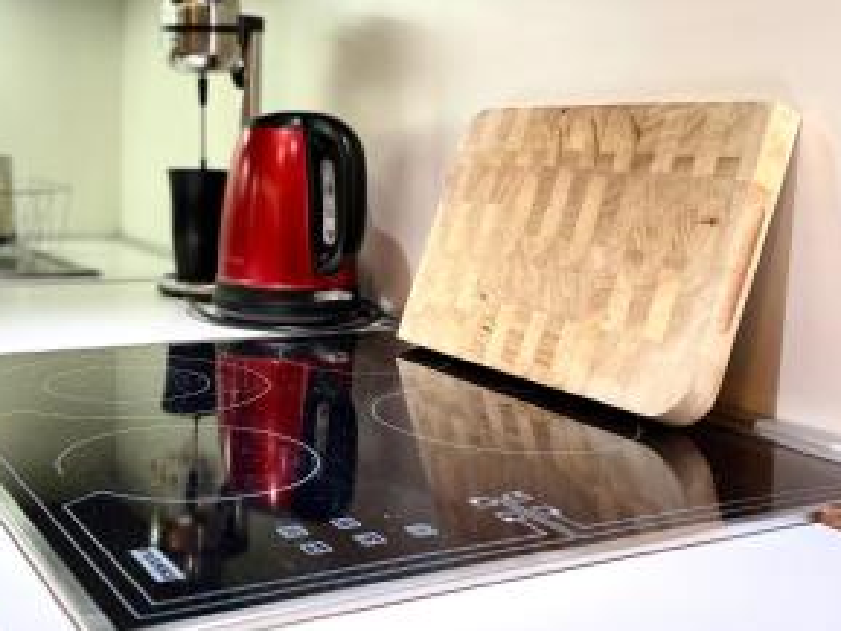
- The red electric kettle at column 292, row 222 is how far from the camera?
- 5.0 ft
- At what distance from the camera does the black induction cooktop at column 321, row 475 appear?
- 3.6 ft
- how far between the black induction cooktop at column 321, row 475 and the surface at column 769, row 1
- 1.7 ft
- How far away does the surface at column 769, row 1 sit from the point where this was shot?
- 4.1 ft
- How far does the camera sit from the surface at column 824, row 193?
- 3.9 ft
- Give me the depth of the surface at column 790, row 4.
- 4.0 ft
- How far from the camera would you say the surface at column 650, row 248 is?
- 4.1 ft
